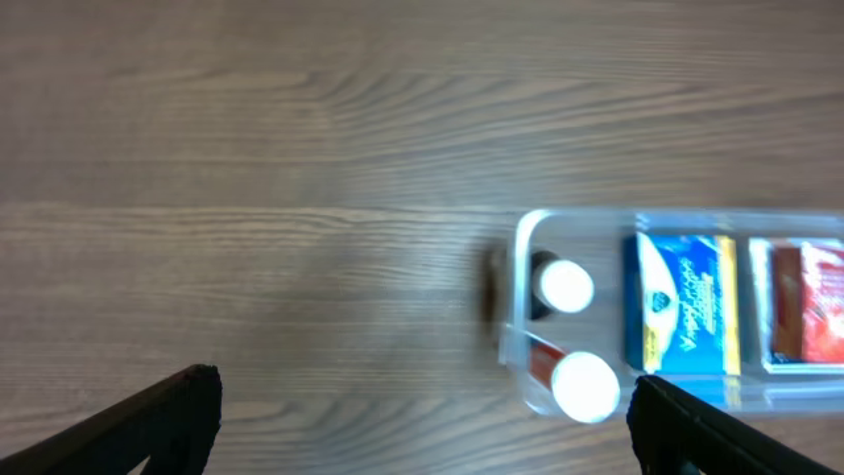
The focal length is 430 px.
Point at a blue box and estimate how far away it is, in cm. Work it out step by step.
Pixel: (681, 305)
Edges: (681, 237), (683, 374)
Apparent size = sqrt((683 - 681)^2 + (374 - 237)^2) = 137 px
Real size ≈ 11.1 cm
Distance from the camera = focal length * real size / apparent size = 430 * 11.1 / 137 = 34.8 cm
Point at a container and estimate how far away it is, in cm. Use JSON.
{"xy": [582, 232], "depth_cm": 38.1}
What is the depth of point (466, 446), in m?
0.35
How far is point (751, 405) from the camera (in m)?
0.38
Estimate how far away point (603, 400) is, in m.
0.23
